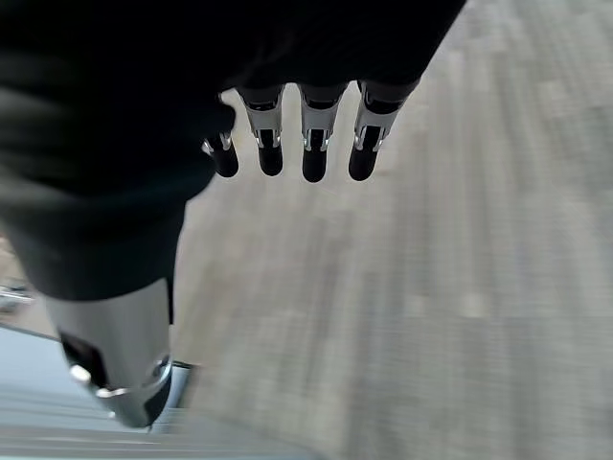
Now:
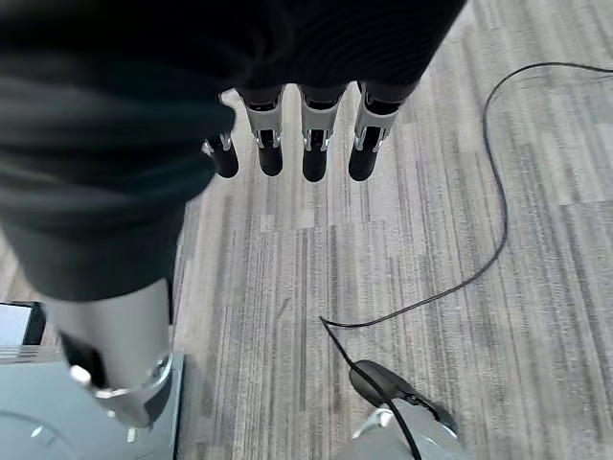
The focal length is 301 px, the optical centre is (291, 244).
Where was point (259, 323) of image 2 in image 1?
[416, 433]
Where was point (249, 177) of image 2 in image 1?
[394, 256]
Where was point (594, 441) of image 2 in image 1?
out of view
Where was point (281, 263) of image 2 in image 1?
[440, 358]
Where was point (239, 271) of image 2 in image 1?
[387, 362]
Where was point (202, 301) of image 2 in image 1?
[344, 391]
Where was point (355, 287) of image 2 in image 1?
[558, 407]
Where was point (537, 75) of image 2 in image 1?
out of view
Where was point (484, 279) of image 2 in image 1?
out of view
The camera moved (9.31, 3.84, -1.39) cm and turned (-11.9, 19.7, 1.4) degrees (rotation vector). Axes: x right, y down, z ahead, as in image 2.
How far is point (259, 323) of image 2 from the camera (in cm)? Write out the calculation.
Match in image 1: (416, 433)
Lens distortion: small
With the camera's turn undone = (416, 433) rotated by (11.9, -19.7, -1.4) degrees = (303, 343)
Disparity in x = 303 - 259 = 44 px
Pixels from centre = 303 - 291 = 12 px
Depth = (focal length * move right - pixels from centre * move ahead) / disparity = (301 * 9.31 - 12 * (-1.39)) / 44 = (2802.31 - (-16.68)) / 44 = 2818.99 / 44 = 64.1 cm
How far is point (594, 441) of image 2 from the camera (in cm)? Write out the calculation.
Match in image 1: out of view, so can't triangulate
Estimated depth ≈ 44.1 cm
